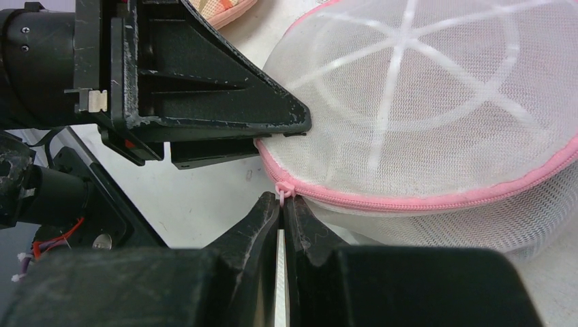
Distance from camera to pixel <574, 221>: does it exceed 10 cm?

Yes

